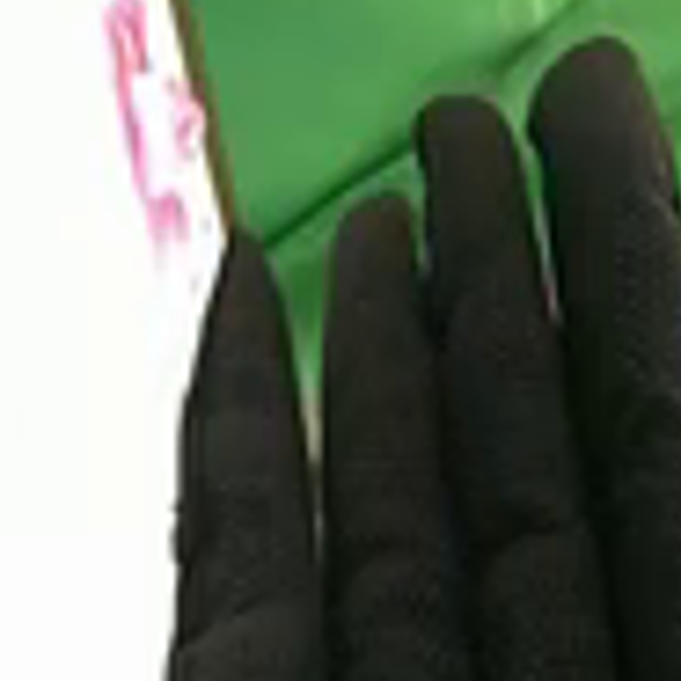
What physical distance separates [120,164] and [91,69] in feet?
0.081

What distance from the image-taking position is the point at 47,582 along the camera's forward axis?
24.4 centimetres

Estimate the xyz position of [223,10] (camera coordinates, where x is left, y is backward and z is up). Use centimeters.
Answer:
(19.5, -147.5, 31.6)

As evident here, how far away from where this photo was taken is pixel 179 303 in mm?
402

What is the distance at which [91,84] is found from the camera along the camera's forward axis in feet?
1.125

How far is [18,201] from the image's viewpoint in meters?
0.268

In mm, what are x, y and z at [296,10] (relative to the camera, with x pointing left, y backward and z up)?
(71, -1492, 324)

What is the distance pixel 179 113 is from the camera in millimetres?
386

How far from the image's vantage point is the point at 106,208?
335 millimetres

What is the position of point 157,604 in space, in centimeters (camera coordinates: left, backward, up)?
(6.9, -32.5, -5.7)

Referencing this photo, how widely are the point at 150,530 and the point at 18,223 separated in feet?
0.288

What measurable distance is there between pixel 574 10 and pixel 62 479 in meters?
1.374

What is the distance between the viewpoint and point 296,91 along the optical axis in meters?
1.534

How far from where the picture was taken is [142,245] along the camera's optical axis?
0.372m

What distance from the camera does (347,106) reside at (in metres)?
1.543
